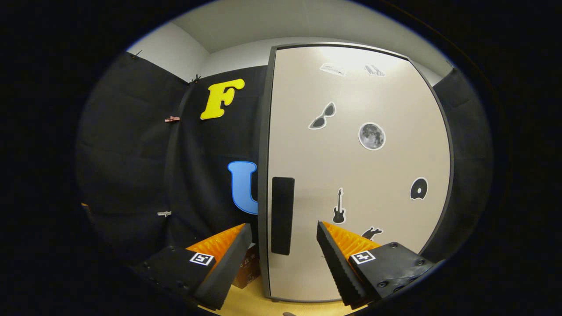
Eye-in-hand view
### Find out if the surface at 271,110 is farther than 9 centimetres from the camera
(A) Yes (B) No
A

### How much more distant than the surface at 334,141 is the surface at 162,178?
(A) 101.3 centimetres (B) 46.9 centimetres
B

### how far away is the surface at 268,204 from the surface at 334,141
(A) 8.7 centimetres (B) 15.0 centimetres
B

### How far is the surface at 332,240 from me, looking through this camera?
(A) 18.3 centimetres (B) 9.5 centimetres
B

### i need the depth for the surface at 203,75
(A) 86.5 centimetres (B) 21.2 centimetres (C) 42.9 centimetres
A

